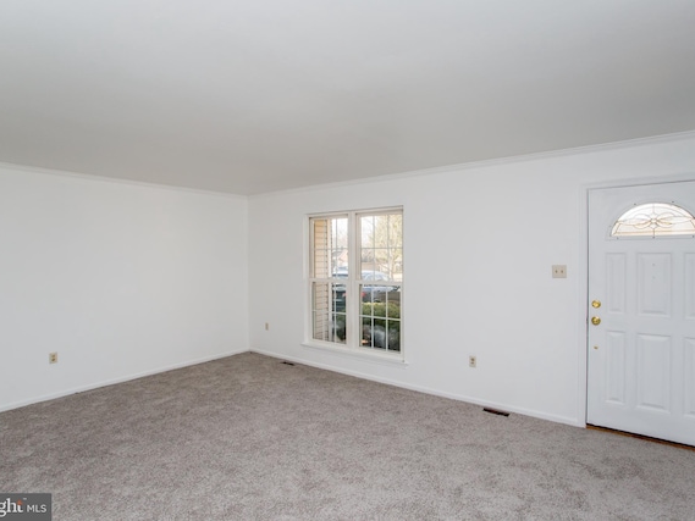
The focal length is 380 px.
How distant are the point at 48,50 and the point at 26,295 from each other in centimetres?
311

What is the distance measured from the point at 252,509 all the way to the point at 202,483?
1.49 ft

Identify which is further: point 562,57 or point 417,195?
point 417,195

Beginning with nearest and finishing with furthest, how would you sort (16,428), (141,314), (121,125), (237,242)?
(121,125) < (16,428) < (141,314) < (237,242)

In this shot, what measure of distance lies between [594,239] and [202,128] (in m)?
3.20

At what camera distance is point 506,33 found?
152cm

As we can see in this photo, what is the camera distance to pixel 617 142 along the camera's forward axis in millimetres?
2937

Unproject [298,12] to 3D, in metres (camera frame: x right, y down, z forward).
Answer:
(-0.18, -0.92, 1.40)

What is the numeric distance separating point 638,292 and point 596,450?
1264 millimetres

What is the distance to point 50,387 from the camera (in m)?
3.95

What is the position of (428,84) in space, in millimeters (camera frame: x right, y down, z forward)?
(425, -924, 1978)

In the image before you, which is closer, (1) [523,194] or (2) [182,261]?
(1) [523,194]

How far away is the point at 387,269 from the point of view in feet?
14.5

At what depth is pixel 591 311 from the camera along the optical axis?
314cm

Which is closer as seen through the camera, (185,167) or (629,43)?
(629,43)

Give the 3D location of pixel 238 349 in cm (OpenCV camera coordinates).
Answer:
(-161, 133, 569)

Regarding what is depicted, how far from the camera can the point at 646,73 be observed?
72.7 inches

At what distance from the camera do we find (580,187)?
314 cm

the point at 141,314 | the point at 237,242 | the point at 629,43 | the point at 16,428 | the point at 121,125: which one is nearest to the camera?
the point at 629,43

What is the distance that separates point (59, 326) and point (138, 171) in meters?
1.81

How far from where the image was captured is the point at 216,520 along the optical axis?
2.09 m

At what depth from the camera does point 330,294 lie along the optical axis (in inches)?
199

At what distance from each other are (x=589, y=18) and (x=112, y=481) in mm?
3527
